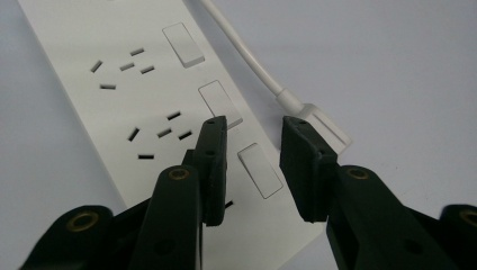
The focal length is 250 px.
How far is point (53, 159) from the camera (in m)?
0.138
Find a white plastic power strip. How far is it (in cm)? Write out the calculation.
Pixel: (146, 81)
Edge pixels: (102, 160), (235, 84)
Size in the image = √((235 − 102)² + (160 − 84)²) = 153 px
True size ≈ 8.4 cm
Distance = focal length × true size / size in the image = 250 × 8.4 / 153 = 13.7 cm
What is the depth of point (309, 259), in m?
0.154
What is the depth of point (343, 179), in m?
0.071
